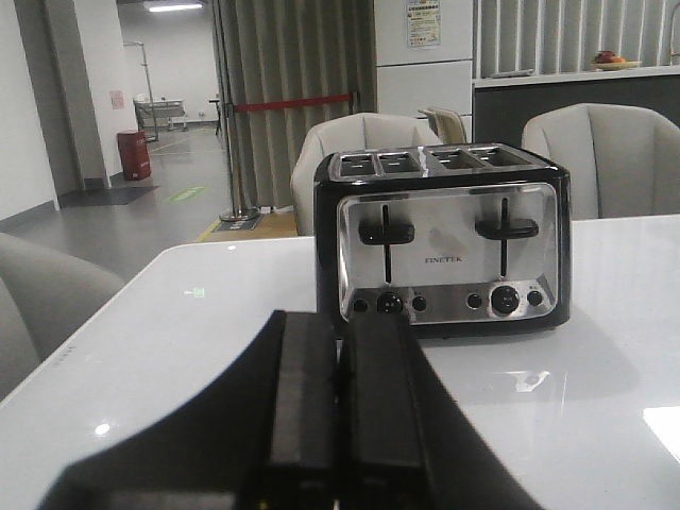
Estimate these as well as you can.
Q1. Between the point at (420, 379) and the point at (510, 341), which is nearer the lens?
A1. The point at (420, 379)

Q2. Depth to the point at (334, 335), please.
A2. Approximately 10.8 cm

Q3. How far do you reckon the point at (451, 255) is from the point at (510, 341)?
A3. Approximately 11.2 cm

Q4. Estimate how far from the lens the point at (36, 261) is.
A4. Approximately 72.2 cm

Q5. how far is it the point at (420, 379) to the point at (353, 232)
A5. Approximately 42.2 cm

Q6. What's the distance from my viewpoint to the point at (451, 255)?
A6. Approximately 51.9 cm

